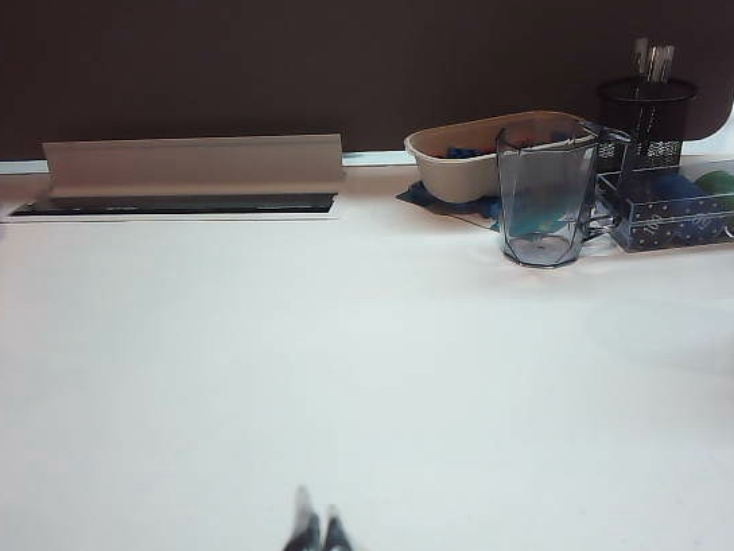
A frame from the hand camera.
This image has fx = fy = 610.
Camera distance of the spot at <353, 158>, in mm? 760 millimeters
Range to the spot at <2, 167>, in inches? 32.3 inches
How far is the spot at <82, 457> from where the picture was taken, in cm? 35.6 centimeters
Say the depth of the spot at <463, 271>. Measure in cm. 50.6 centimeters
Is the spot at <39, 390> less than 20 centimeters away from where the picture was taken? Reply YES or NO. NO
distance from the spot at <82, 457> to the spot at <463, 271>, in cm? 30.6 centimeters
